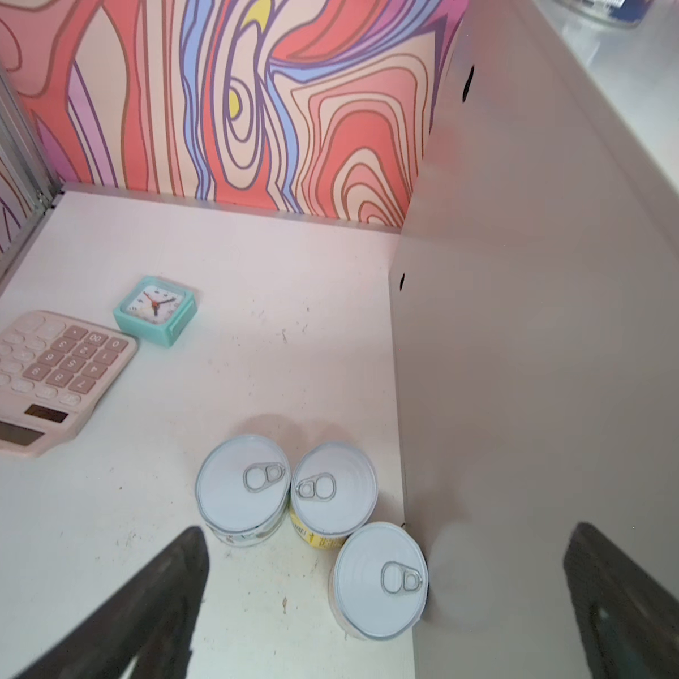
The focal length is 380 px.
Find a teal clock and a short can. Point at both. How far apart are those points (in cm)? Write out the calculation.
Teal clock: at (158, 309), depth ≈ 42.8 cm
Short can: at (244, 477), depth ≈ 31.5 cm
Offset in the image plane ≈ 19.5 cm
Depth offset = 42.8 - 31.5 = 11.3 cm
Total distance = √(offset in the image plane² + depth offset²) = √(19.5² + 11.3²) = 22.5 cm
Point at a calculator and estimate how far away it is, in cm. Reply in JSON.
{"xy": [18, 399], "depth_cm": 34.4}
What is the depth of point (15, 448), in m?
0.309
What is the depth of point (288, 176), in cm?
58.2
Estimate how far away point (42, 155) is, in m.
0.518
